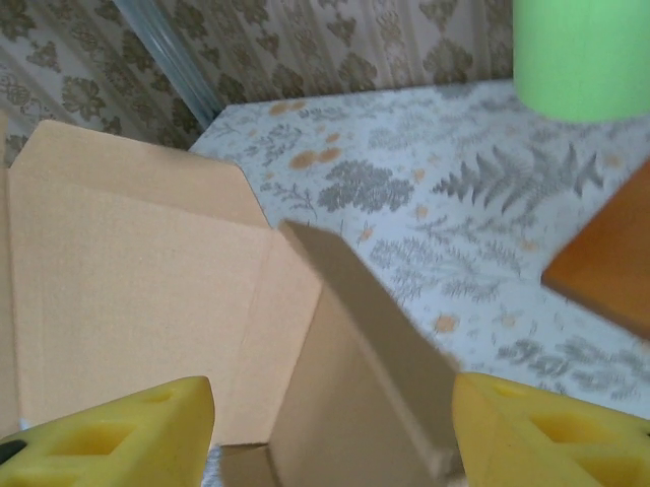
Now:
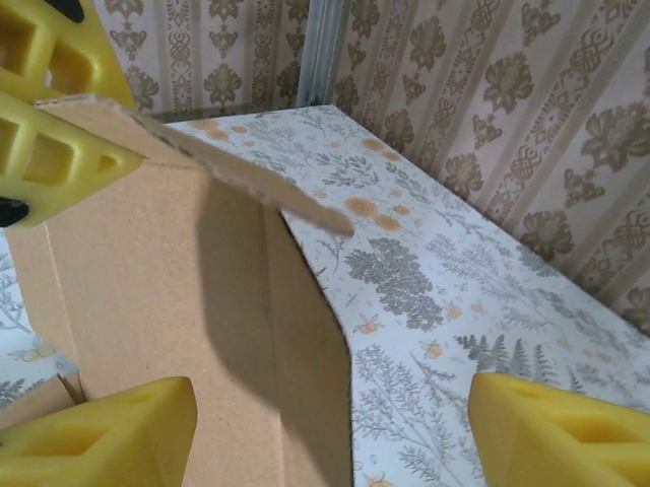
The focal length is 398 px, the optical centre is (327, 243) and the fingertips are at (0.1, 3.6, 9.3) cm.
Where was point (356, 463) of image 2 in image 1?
[417, 320]
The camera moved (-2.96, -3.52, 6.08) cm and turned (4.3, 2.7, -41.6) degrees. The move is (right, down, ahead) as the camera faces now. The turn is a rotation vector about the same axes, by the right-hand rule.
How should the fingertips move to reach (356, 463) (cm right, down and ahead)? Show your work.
In image 1: (417, 320)
Lens distortion: small
Without the rotation = (417, 320) rotated by (-4.3, -2.7, 41.6) degrees = (316, 383)
Shift in y = 383 − 463 = -80 px
Pixels from centre = 383 − 243 = 140 px
Depth = (focal length × move down − pixels from centre × move ahead) ÷ shift = (398 × (-3.52) − 140 × 6.08) ÷ (-80) = (-1400.96 − 851.2) ÷ (-80) = -2252.16 ÷ (-80) = 28.2 cm
Right of the camera ≈ 2.1 cm
Down from the camera ≈ 15.8 cm
Offset = (right, down, depth) − fingertips = (2.1, 15.8, 28.2) − (0.1, 3.6, 9.3) = (2.0, 12.2, 18.9) cm
Between the fingers? no
